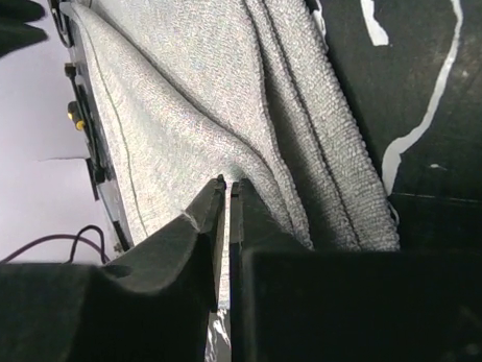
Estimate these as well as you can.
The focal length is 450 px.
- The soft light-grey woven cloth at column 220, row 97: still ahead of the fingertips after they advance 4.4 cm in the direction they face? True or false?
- False.
